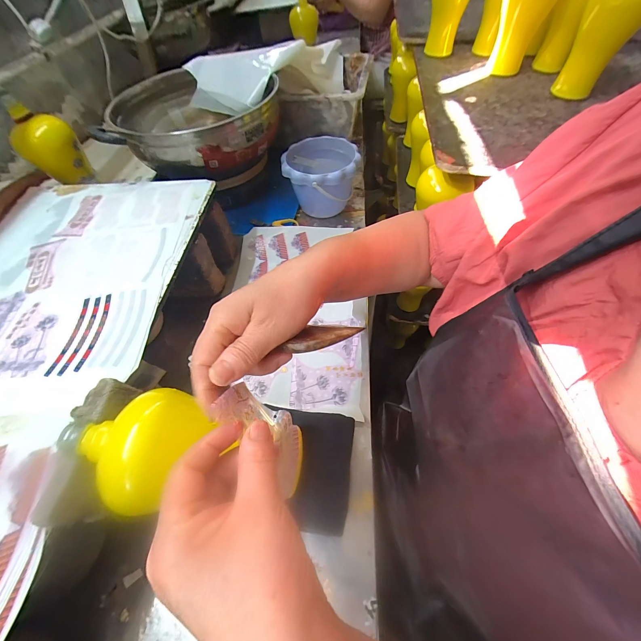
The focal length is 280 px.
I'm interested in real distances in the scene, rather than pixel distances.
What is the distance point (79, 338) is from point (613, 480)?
1.597 ft

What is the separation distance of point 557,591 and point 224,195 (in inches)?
28.64

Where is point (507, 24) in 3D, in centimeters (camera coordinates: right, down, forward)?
(39.9, -63.3, 59.9)

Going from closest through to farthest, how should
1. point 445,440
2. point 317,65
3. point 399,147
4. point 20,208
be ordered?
point 445,440, point 20,208, point 317,65, point 399,147

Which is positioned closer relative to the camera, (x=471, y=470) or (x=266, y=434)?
(x=266, y=434)

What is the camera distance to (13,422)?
0.29m

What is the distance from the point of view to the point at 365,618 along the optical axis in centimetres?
28.5

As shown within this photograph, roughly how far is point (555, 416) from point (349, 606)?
0.950 ft

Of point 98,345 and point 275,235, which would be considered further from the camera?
point 275,235

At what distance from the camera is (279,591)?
130mm

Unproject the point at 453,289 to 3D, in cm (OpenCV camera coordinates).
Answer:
(14.7, -3.4, 31.0)

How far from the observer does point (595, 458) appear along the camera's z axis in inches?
5.93

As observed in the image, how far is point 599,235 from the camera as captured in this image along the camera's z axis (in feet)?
0.56

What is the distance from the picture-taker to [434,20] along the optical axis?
68.9 cm

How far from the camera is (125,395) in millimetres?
275

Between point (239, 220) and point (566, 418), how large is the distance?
63.9 cm

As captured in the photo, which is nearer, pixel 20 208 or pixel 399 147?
pixel 20 208

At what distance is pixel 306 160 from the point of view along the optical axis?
62.1 centimetres

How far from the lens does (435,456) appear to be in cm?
25.3

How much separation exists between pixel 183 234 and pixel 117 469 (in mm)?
324

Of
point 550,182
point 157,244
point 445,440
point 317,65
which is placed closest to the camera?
point 550,182

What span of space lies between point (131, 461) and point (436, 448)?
0.26 meters

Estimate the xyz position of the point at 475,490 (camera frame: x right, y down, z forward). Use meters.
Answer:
(0.113, 0.123, 0.204)
